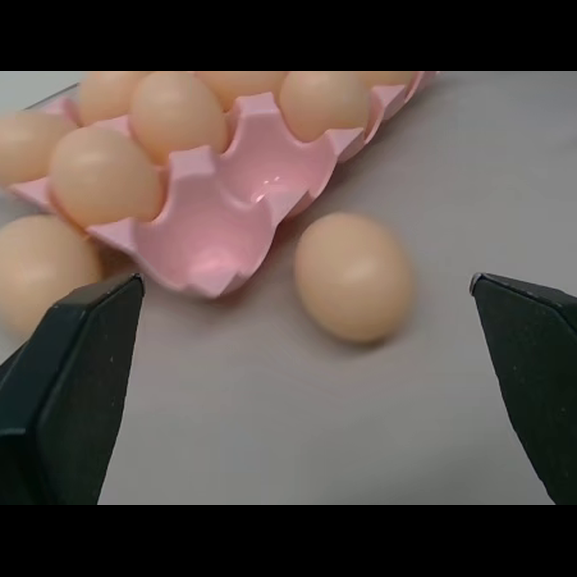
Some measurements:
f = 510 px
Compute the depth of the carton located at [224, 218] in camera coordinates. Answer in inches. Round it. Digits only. 8
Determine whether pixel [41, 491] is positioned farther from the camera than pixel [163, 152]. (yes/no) No
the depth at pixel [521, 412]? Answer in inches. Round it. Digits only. 4
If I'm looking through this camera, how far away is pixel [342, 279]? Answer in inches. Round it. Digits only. 6
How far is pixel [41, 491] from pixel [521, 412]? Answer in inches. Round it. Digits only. 3
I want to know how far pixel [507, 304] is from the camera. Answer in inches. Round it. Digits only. 4
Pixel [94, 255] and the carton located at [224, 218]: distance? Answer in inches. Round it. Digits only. 2
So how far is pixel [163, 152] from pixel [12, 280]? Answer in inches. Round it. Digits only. 3
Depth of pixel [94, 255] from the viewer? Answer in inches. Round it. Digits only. 7
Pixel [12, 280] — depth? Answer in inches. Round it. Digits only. 6
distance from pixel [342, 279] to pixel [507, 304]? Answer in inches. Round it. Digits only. 3
